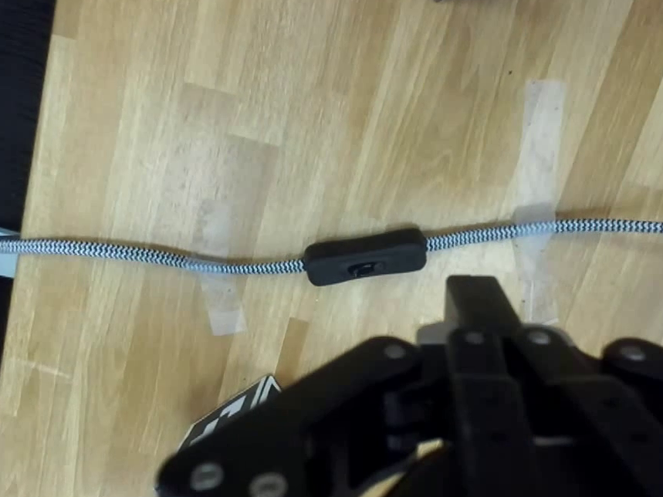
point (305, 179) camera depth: 0.278 metres.
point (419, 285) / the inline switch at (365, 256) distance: 0.040 metres.
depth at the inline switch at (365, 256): 0.262 metres.
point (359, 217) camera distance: 0.280 metres.
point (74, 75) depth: 0.278 metres.
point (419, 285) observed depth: 0.284 metres.
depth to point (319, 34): 0.263 metres.
